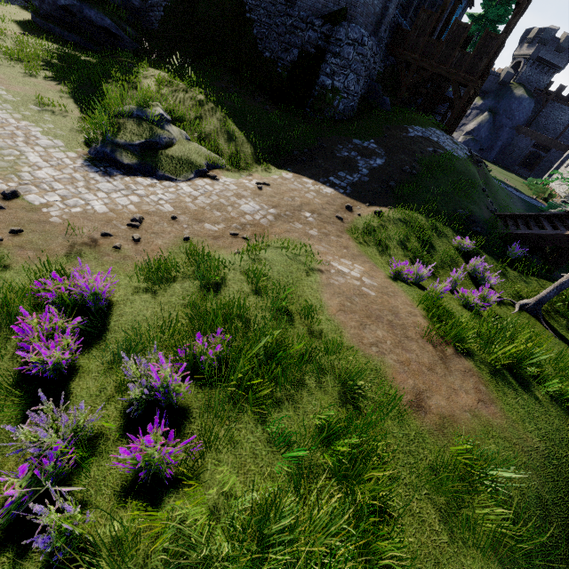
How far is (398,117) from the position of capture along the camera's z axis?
17047 mm

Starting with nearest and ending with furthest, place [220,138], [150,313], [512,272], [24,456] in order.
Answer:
1. [24,456]
2. [150,313]
3. [512,272]
4. [220,138]

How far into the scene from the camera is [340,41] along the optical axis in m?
14.3

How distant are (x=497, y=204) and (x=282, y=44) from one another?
15.9 m

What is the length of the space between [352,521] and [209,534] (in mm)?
1420

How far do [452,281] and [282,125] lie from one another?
35.8ft

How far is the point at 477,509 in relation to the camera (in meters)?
3.53

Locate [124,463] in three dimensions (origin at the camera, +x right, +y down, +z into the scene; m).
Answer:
(-1.63, 1.82, 2.88)

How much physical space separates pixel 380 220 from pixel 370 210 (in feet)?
2.46

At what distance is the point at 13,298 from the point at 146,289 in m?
1.82

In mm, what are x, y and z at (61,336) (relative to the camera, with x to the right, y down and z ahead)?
(-3113, 727, 3977)

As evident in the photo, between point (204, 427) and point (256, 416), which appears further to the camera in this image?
point (256, 416)

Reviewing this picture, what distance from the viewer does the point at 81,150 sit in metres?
8.79

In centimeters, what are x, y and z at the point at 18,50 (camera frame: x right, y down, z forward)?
(-1228, -1080, 1312)

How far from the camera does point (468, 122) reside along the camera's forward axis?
47469 millimetres

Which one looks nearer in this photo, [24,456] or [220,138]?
[24,456]

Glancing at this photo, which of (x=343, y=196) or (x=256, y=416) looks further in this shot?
(x=343, y=196)

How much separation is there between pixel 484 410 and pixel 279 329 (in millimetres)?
3686

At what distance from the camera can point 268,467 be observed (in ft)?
10.2

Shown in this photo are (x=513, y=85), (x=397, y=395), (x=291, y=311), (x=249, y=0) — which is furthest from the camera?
(x=513, y=85)

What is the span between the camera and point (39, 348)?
346cm

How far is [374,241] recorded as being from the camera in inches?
380

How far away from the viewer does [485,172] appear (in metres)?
18.9
